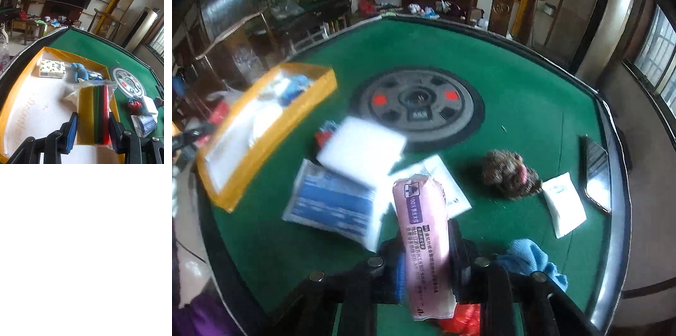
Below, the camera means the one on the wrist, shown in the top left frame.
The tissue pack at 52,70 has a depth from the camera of 23.8 centimetres.
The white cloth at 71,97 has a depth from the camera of 21.2 centimetres.
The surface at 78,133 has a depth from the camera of 9.2 centimetres.
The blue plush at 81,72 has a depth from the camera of 26.5 centimetres.
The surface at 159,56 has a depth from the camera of 134.6 centimetres.
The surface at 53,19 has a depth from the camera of 202.4 centimetres.
